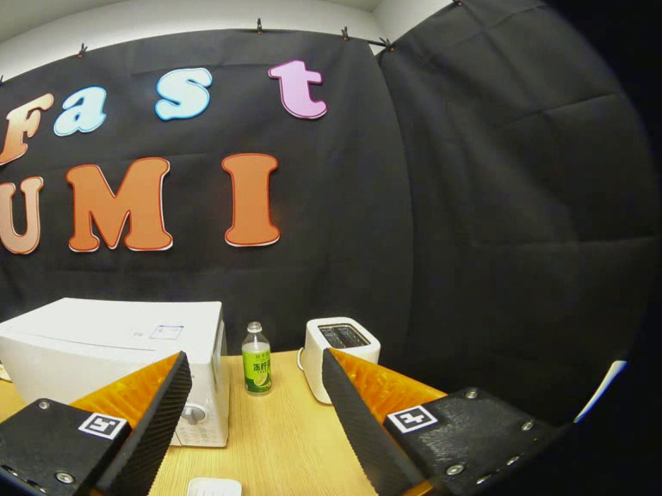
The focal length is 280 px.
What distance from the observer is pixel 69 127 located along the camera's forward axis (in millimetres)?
495

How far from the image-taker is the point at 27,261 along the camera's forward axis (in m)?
0.465

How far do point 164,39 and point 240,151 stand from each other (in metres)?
0.642

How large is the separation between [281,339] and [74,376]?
2.038 ft

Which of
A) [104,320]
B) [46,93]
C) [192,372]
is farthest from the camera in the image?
[46,93]

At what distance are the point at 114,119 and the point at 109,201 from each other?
312mm

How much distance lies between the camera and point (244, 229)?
2.414 ft

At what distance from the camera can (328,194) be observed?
830 millimetres

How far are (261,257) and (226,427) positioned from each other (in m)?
0.521

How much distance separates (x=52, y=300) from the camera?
510 mm

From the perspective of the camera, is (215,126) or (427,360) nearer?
(215,126)

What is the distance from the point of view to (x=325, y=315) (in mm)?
843

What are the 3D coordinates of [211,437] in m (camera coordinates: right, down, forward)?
(-0.145, 0.329, 0.291)

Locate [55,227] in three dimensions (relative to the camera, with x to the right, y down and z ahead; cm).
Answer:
(-80.4, -5.8, 51.0)

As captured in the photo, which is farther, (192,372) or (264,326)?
(264,326)

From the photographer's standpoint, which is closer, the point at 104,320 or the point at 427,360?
the point at 104,320

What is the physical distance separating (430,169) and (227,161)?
662mm

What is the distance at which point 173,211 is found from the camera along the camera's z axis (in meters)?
0.657

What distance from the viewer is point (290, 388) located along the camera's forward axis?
537mm

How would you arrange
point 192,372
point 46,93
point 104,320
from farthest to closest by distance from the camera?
1. point 46,93
2. point 104,320
3. point 192,372

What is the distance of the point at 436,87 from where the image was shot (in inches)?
30.55

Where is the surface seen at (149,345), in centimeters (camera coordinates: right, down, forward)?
(-23.1, 15.6, 28.9)

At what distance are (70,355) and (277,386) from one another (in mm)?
441
